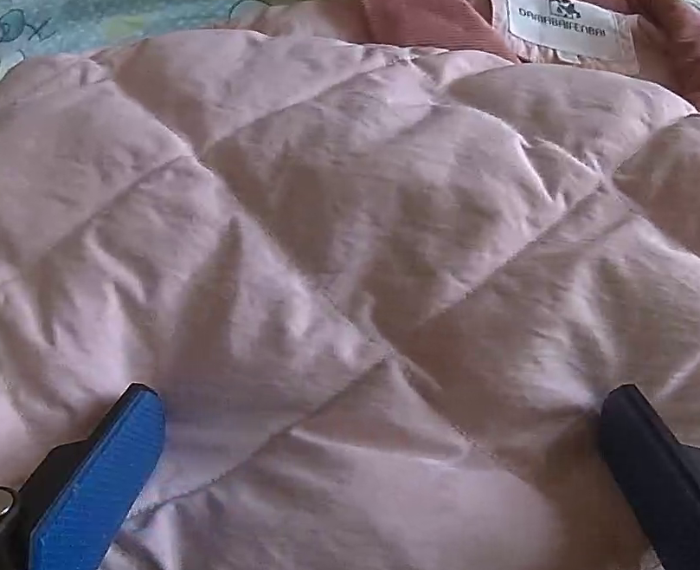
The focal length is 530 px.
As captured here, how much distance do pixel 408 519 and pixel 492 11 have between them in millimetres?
246

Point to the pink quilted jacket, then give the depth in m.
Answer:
(344, 234), 0.116 m

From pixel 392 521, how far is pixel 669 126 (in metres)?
0.134

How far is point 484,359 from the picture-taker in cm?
10.0

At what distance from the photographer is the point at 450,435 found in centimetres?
9.2

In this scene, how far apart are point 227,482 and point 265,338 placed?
0.096 feet

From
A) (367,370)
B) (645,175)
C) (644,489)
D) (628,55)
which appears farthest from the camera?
(628,55)

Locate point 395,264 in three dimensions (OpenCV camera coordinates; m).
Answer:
(0.010, -0.004, 0.111)

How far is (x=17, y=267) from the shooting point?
0.369 ft

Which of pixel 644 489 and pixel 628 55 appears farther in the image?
pixel 628 55

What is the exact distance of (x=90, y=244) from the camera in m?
0.115

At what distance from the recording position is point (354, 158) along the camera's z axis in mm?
125

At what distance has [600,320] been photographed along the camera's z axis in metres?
0.102

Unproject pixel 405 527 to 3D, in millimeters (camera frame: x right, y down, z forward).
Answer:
(9, 41, 83)

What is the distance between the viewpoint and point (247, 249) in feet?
0.375

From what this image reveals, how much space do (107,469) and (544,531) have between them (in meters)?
0.075

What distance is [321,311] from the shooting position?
0.107 meters

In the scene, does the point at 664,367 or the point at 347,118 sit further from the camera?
the point at 347,118
